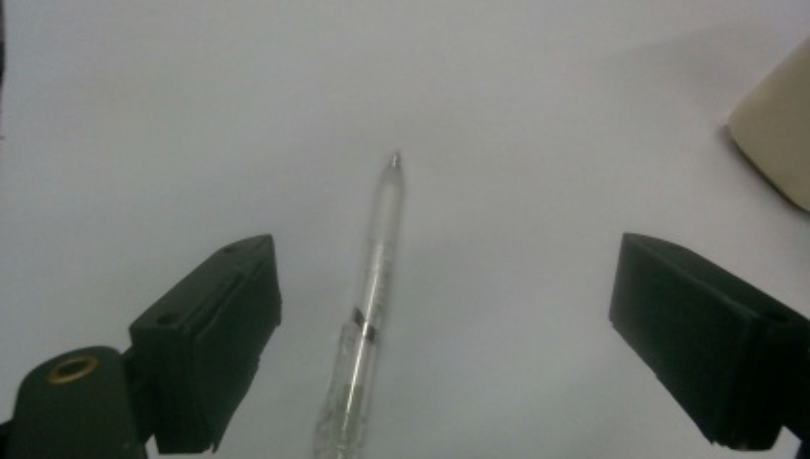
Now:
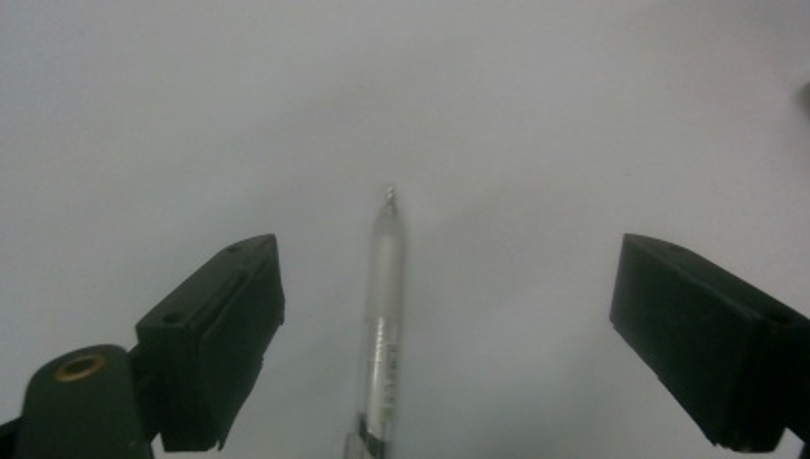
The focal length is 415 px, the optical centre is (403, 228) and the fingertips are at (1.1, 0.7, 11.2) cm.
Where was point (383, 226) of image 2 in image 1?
[386, 178]
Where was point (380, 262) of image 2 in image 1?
[380, 211]
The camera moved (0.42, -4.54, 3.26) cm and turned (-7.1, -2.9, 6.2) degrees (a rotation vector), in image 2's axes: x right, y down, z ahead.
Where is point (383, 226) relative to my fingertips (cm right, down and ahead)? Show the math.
Same point in image 1: (386, 178)
Lens distortion: small
Corrected for the turn = (386, 178) rotated by (7.1, 2.9, -6.2) degrees = (399, 126)
Parallax in y = 126 − 226 = -100 px
Pixels from centre = 126 − 228 = -102 px
Depth = (focal length × move down − pixels from centre × move ahead) / parallax = (415 × (-4.54) − (-102) × 3.26) / (-100) = (-1884.1 − (-332.52)) / (-100) = -1551.58 / (-100) = 15.5 cm
Right of the camera = (x − centre x) × depth / focal length = (383 − 403) × 15.5 / 415 = -0.7 cm
Down from the camera = (y − centre y) × depth / focal length = (226 − 228) × 15.5 / 415 = -0.1 cm
Offset = (right, down, depth) − fingertips = (-0.7, -0.1, 15.5) − (1.1, 0.7, 11.2) = (-1.8, -0.8, 4.3) cm
If I closed now, would that point be between the fingertips? no
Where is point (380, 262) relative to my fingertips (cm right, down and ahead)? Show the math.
Same point in image 1: (380, 211)
Lens distortion: small
Corrected for the turn = (380, 211) rotated by (7.1, 2.9, -6.2) degrees = (396, 161)
Parallax in y = 161 − 262 = -101 px
Pixels from centre = 161 − 228 = -67 px
Depth = (focal length × move down − pixels from centre × move ahead) / parallax = (415 × (-4.54) − (-67) × 3.26) / (-101) = (-1884.1 − (-218.42)) / (-101) = -1665.68 / (-101) = 16.5 cm
Right of the camera = (x − centre x) × depth / focal length = (380 − 403) × 16.5 / 415 = -0.9 cm
Down from the camera = (y − centre y) × depth / focal length = (262 − 228) × 16.5 / 415 = 1.4 cm
Offset = (right, down, depth) − fingertips = (-0.9, 1.4, 16.5) − (1.1, 0.7, 11.2) = (-2.0, 0.7, 5.3) cm
If I closed now, would that point be between the fingertips? no
